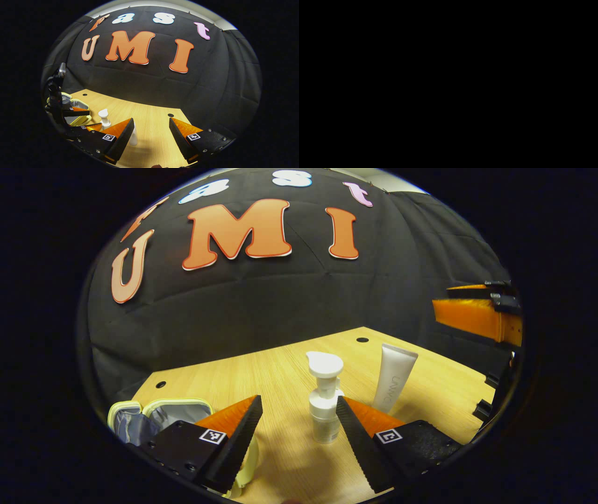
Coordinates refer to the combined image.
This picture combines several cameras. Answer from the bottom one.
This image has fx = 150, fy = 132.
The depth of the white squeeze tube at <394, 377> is 18.1 centimeters.
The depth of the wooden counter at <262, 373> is 47.9 centimeters.
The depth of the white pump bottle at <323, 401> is 15.7 centimeters.
